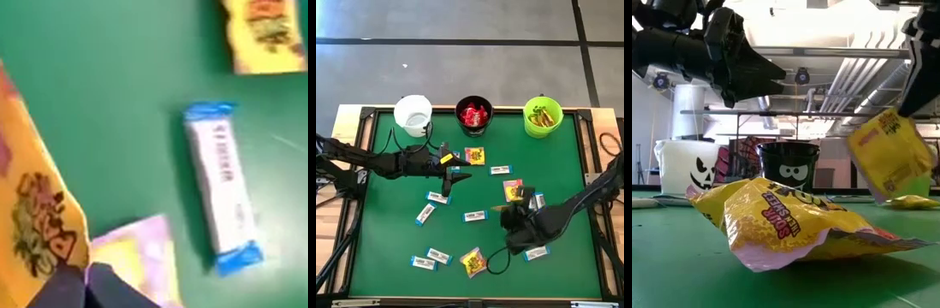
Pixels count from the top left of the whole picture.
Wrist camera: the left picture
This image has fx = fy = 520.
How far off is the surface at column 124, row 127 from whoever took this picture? 0.260 meters
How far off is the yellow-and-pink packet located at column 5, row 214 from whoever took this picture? 0.128 meters
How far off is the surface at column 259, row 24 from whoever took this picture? 0.332 meters
